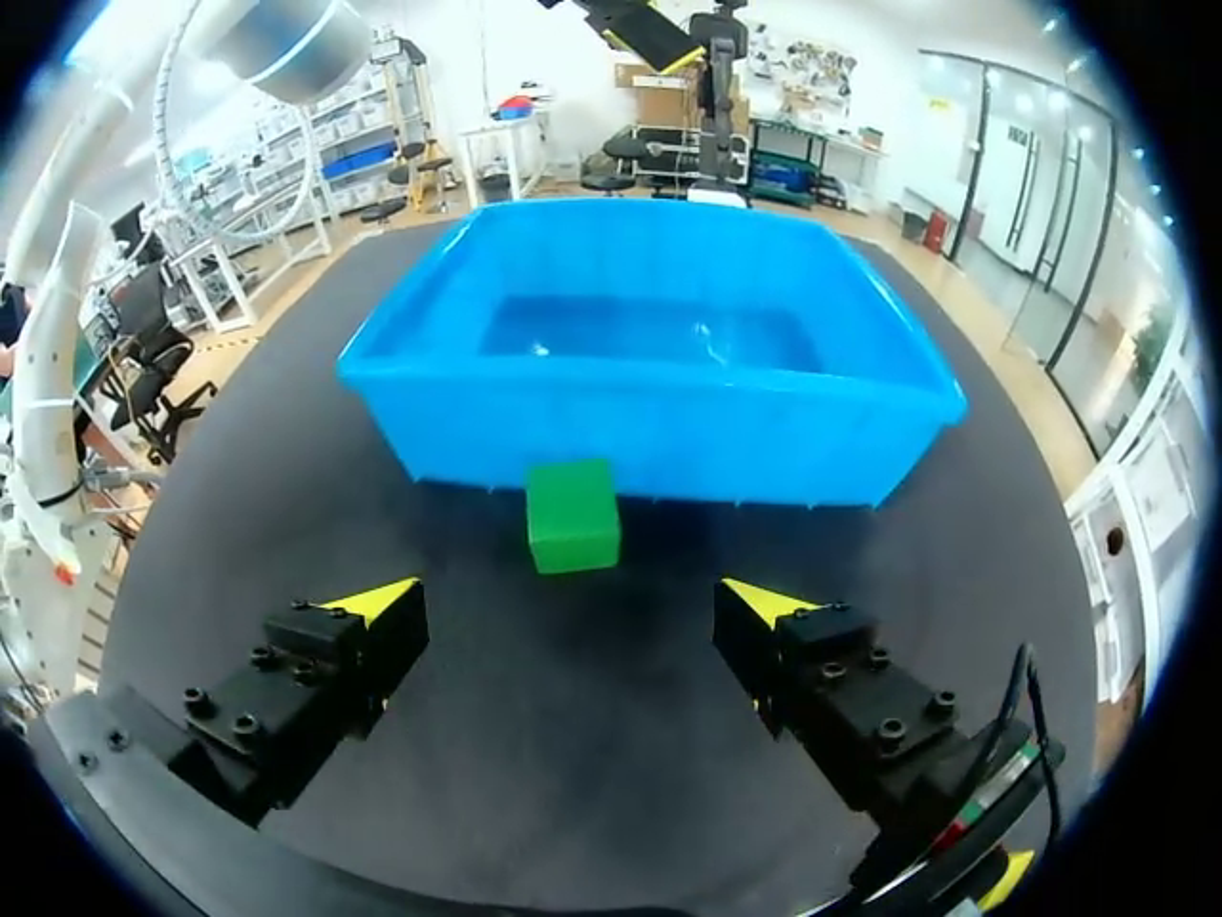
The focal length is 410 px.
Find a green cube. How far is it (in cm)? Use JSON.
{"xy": [569, 512], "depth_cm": 13.1}
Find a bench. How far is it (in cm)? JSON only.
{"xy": [575, 767], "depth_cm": 9.8}
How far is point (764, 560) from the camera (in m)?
0.138
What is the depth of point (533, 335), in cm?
24.2
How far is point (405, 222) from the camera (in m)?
2.378
